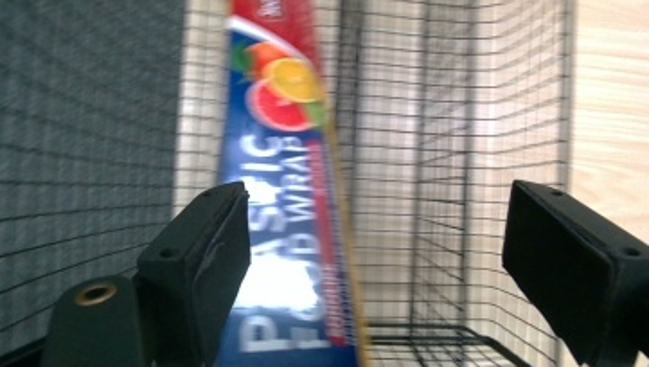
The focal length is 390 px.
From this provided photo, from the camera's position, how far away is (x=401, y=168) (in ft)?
1.09

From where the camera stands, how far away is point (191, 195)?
32.1cm

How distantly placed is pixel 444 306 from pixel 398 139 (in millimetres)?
152

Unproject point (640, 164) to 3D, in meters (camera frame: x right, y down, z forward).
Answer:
(0.294, -0.018, 0.349)

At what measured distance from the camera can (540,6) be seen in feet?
1.12

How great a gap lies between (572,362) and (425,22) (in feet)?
1.08

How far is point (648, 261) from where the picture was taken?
62 mm

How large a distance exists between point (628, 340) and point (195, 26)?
0.34 m

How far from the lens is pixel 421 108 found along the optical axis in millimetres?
333

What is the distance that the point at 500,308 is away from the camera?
338 mm

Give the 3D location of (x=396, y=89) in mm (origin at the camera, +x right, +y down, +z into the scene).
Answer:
(62, -81, 332)

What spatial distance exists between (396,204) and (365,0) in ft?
0.58

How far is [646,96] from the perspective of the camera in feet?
1.15

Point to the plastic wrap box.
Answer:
(284, 191)

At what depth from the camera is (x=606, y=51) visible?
0.35 metres
